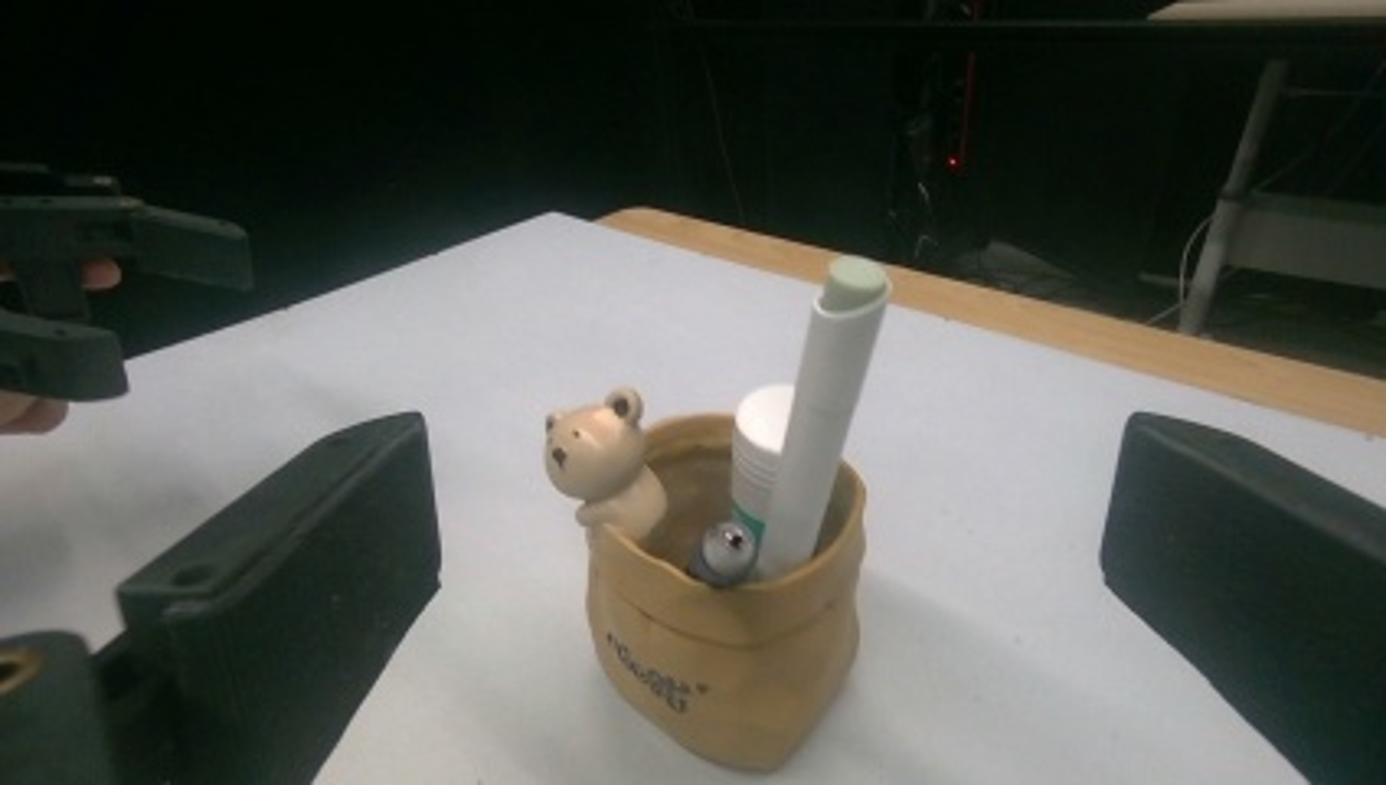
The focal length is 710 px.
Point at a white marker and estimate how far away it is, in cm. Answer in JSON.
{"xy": [848, 309], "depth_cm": 12.2}
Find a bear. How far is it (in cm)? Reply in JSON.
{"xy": [593, 443], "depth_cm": 17.8}
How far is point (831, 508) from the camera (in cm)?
20.5
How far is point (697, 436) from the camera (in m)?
0.226
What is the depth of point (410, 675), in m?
0.241
